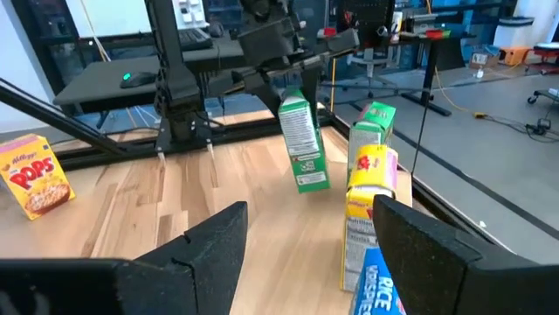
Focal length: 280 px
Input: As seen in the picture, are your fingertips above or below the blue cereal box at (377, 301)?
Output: Above.
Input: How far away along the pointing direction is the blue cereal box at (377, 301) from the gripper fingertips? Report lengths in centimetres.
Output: About 0.5 cm.
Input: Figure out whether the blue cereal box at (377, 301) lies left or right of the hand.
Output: Right.
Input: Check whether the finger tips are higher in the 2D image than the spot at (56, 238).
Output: Yes.
